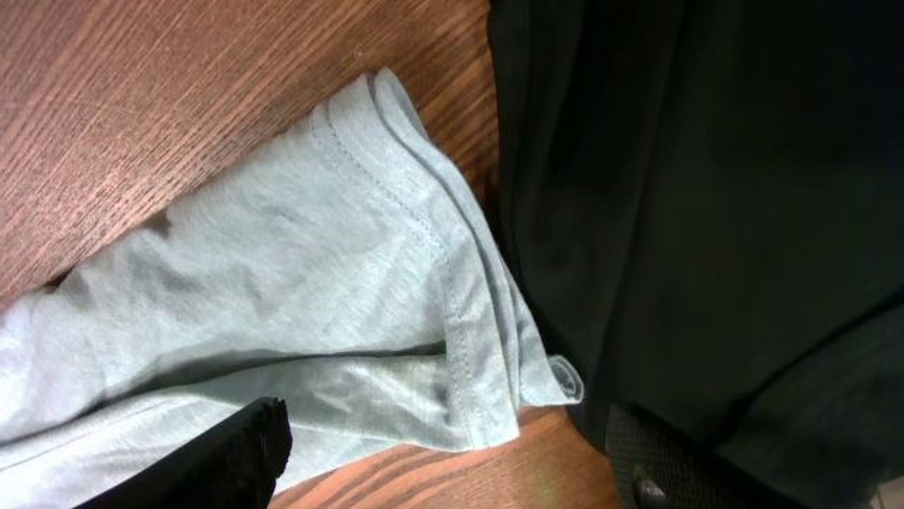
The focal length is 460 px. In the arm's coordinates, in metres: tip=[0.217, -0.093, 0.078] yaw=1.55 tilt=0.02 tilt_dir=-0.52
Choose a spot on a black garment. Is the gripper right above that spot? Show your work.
Black garment: at (701, 113)
Where the gripper would land: (451, 257)
Error right in the picture ≈ 0.082 m
Error up in the picture ≈ 0.049 m
Picture right, in the arm's axes = (cos(yaw), sin(yaw)) = (cos(1.55), sin(1.55)) = (0.021, 1.000)
Picture up, in the arm's axes = (-sin(yaw), cos(yaw)) = (-1.000, 0.021)
Move = error right × picture right + error up × picture up = 0.082 × (0.021, 1.000) + 0.049 × (-1.000, 0.021) = (-0.047, 0.083) m
Target = tip + move = (0.217, -0.093) + (-0.047, 0.083) = (0.170, -0.010) m
Distance to move = √((-0.047)² + 0.083²) = 0.095 m
Lined up (within 0.02 m)? 0.095 ≥ 0.02, so no
